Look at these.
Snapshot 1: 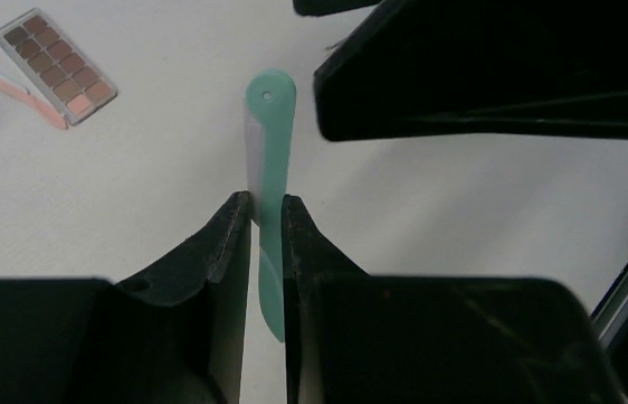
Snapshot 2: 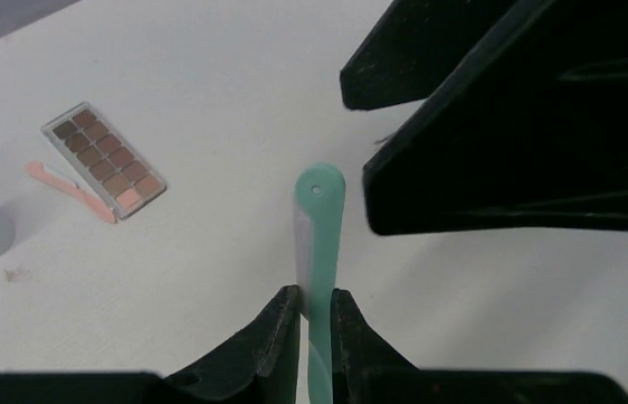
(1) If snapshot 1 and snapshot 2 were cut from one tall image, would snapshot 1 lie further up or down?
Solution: down
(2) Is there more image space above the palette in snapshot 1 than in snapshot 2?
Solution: no
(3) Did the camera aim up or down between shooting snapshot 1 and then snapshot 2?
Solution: up
